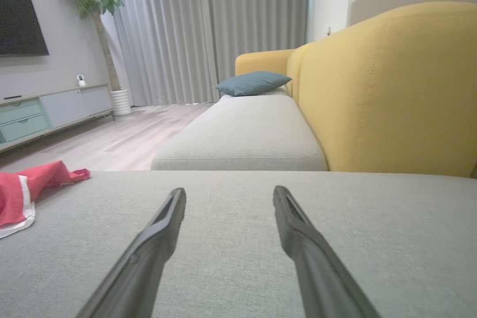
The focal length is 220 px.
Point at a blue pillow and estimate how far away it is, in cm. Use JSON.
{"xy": [254, 83], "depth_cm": 163.0}
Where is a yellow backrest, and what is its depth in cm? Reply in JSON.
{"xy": [403, 77], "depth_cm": 42.6}
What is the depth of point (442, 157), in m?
0.477
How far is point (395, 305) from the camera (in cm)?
19.1
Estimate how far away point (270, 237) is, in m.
0.274
